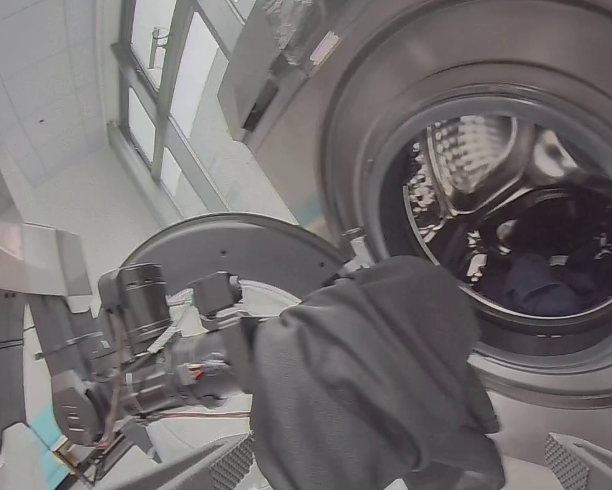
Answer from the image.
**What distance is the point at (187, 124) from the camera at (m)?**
Approx. 2.606 meters

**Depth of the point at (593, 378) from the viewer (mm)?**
Approx. 242 millimeters

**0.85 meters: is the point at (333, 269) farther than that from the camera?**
No

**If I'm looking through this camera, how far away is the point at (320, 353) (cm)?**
Approx. 18.9 centimeters

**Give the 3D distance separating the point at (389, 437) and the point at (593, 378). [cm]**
Approx. 28.8 centimeters

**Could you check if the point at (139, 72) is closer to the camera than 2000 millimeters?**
No

